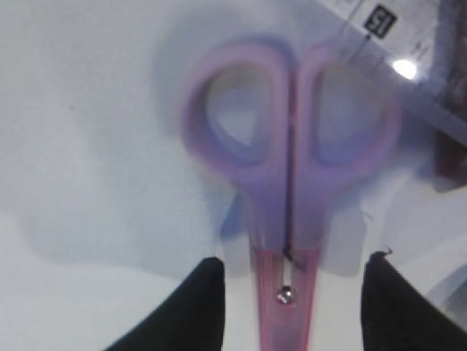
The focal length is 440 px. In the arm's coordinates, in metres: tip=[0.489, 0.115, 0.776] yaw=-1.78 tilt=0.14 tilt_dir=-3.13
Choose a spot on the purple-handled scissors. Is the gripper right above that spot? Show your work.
Purple-handled scissors: at (288, 197)
Spot straight below the gripper: (294, 273)
Error right in the picture ~ -0.002 m
Error up in the picture ~ 0.025 m
Picture right, in the arm's axes = (cos(yaw), sin(yaw)) = (cos(-1.78), sin(-1.78)) = (-0.208, -0.978)
Picture up, in the arm's axes = (-sin(yaw), cos(yaw)) = (0.978, -0.208)
Move = error right * picture right + error up * picture up = -0.002 * (-0.208, -0.978) + 0.025 * (0.978, -0.208) = (0.025, -0.003) m
Goal = tip + move = (0.489, 0.115) + (0.025, -0.003) = (0.514, 0.112) m
Distance to move = sqrt(0.025**2 + (-0.003)**2) = 0.025 m
Lined up (within 0.02 m)? 0.025 >= 0.02, so no
